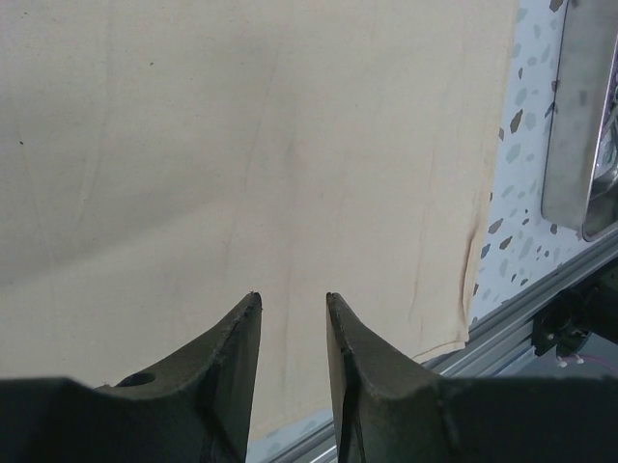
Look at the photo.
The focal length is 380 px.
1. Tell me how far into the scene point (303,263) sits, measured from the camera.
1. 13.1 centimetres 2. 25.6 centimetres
2. 25.6 centimetres
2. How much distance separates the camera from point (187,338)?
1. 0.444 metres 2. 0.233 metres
2. 0.233 metres
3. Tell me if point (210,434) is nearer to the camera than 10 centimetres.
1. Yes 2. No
1. Yes
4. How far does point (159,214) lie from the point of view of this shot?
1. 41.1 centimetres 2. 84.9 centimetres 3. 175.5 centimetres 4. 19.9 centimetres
4. 19.9 centimetres
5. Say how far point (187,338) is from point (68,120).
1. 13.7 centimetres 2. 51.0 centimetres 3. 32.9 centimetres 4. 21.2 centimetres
1. 13.7 centimetres
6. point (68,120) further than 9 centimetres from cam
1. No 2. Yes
2. Yes
